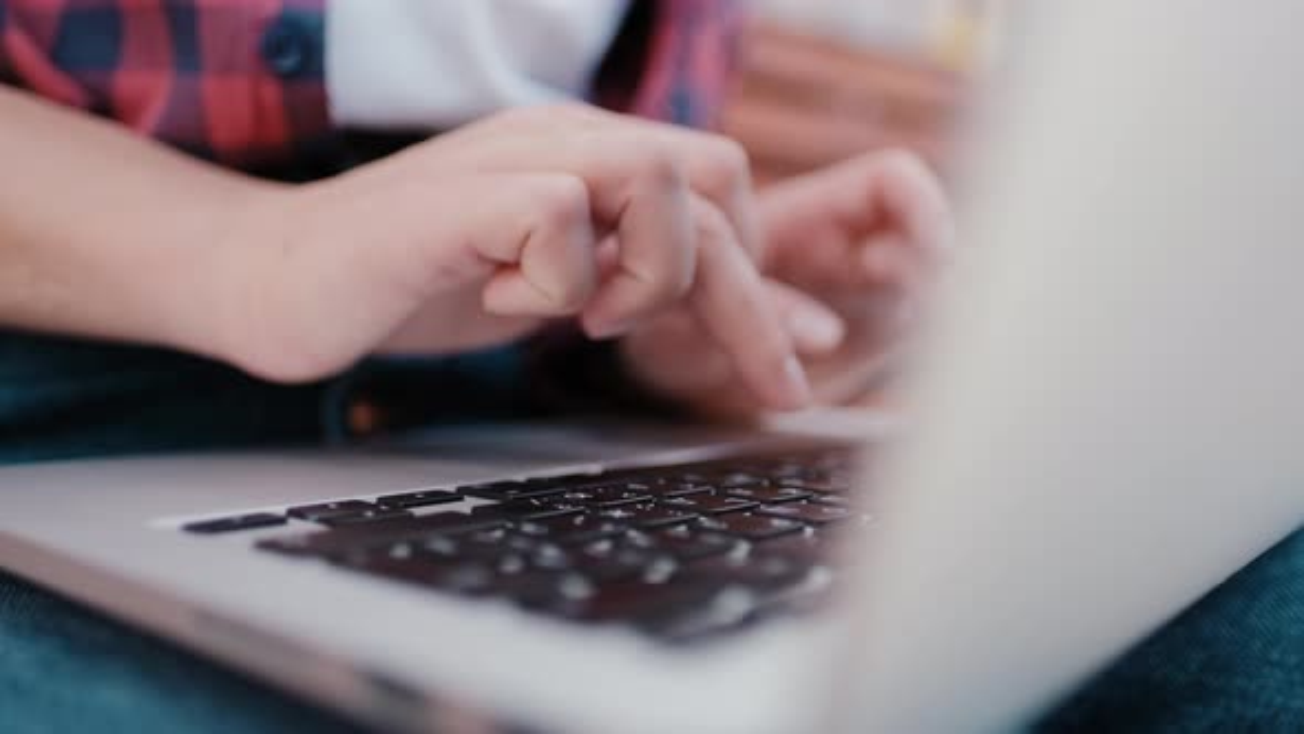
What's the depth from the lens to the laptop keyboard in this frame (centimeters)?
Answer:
about 47.5 cm
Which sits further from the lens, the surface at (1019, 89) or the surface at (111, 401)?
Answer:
the surface at (111, 401)
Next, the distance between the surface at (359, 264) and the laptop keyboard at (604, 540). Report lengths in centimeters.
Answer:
about 13.9 cm
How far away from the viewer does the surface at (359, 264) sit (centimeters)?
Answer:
about 56.5 cm
